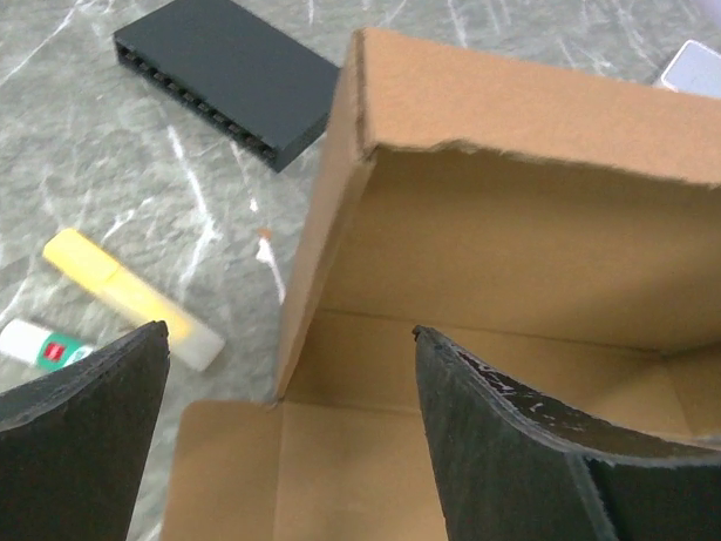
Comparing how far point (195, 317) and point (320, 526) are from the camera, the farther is point (195, 317).
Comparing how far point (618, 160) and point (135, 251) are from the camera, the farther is point (135, 251).
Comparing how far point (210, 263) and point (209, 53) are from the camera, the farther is point (209, 53).
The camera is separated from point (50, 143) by 12.6 inches.
